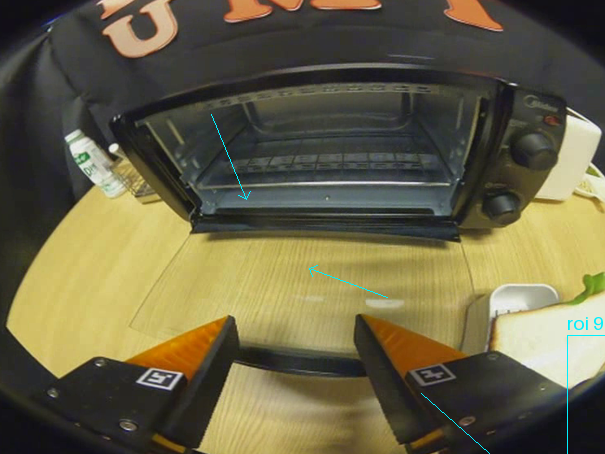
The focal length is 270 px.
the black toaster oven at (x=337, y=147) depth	0.33 m
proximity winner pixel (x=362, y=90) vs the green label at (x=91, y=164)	Pixel (x=362, y=90)
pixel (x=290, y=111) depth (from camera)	0.36 m
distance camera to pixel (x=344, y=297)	0.23 m
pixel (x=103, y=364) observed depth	0.07 m
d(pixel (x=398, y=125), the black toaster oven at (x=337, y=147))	0.10 m
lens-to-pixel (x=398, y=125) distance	0.33 m
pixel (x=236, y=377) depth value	0.19 m
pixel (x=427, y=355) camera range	0.09 m
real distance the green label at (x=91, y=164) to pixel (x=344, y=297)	0.53 m
